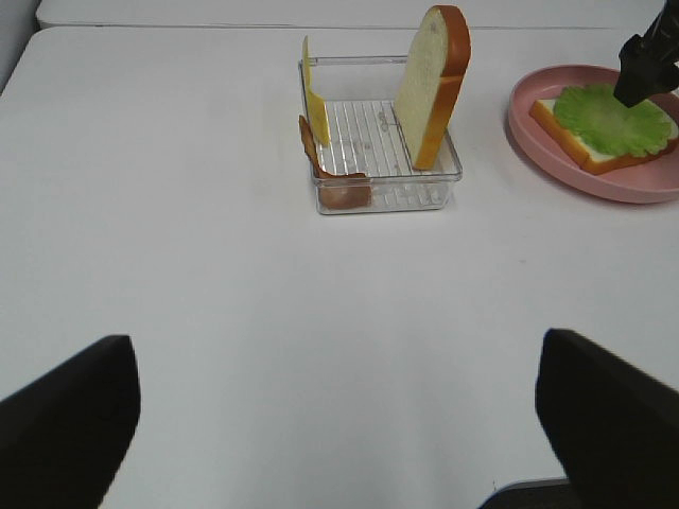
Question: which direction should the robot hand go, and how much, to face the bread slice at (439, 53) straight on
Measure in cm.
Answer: 9.4 cm to the right; 5.5 cm up

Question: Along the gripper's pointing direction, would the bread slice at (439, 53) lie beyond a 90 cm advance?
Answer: No

